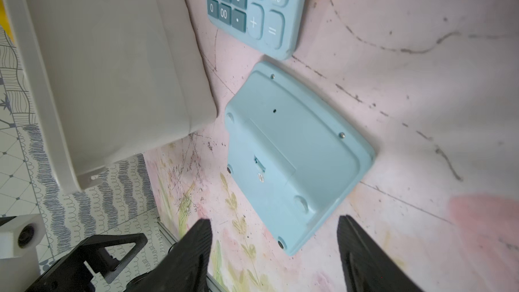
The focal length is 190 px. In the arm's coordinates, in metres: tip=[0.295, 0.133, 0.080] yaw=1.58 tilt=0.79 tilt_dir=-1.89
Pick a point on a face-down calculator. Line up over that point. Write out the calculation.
Face-down calculator: pixel (294, 155)
Spot straight below the gripper: (320, 189)
Gap right in the image ≈ -0.024 m
Gap up in the image ≈ 0.014 m
Image right, in the arm's axes = (cos(yaw), sin(yaw)) = (cos(1.58), sin(1.58)) = (-0.009, 1.000)
Image up, in the arm's axes = (-sin(yaw), cos(yaw)) = (-1.000, -0.009)
Move = gap right · image right + gap up · image up = -0.024 · (-0.009, 1.000) + 0.014 · (-1.000, -0.009) = (-0.014, -0.024) m
New position = tip + move = (0.295, 0.133) + (-0.014, -0.024) = (0.281, 0.109) m
Length of the move = √((-0.014)² + (-0.024)²) = 0.028 m
Lined up before moving (within 0.02 m)? 0.028 ≥ 0.02, so no
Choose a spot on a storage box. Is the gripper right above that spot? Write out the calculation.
Storage box: pixel (113, 53)
Spot straight below the gripper: (320, 189)
Gap right in the image ≈ -0.164 m
Gap up in the image ≈ 0.083 m
Image right, in the arm's axes = (cos(yaw), sin(yaw)) = (cos(1.58), sin(1.58)) = (-0.009, 1.000)
Image up, in the arm's axes = (-sin(yaw), cos(yaw)) = (-1.000, -0.009)
Move = gap right · image right + gap up · image up = -0.164 · (-0.009, 1.000) + 0.083 · (-1.000, -0.009) = (-0.082, -0.165) m
New position = tip + move = (0.295, 0.133) + (-0.082, -0.165) = (0.213, -0.032) m
Length of the move = √((-0.082)² + (-0.165)²) = 0.184 m
Lined up (within 0.02 m)? 0.184 ≥ 0.02, so no
